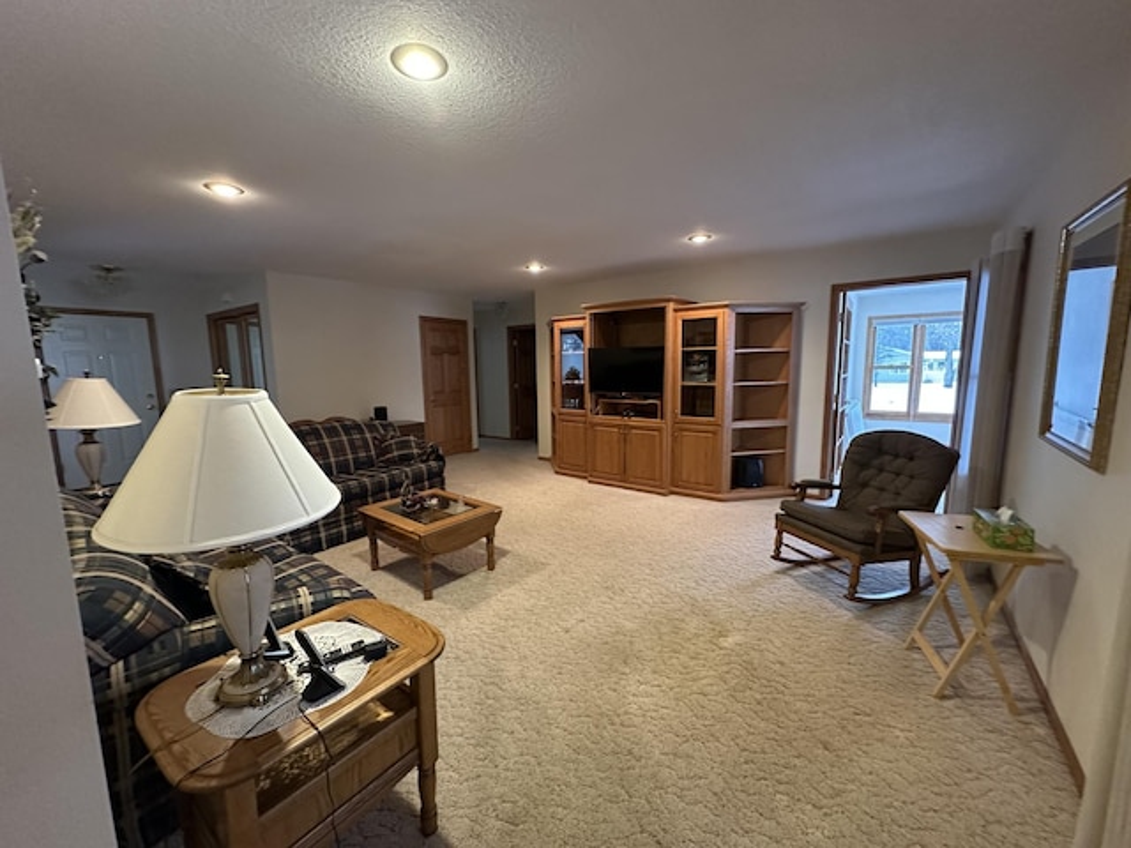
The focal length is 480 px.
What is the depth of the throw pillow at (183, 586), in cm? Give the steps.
Endpoints: (148, 557), (207, 618)
Physical size ≈ 29.9 cm
Apparent size = √((207 − 148)² + (618 − 557)²) = 85 px
Depth = focal length × physical size / apparent size = 480 × 29.9 / 85 = 168.8 cm
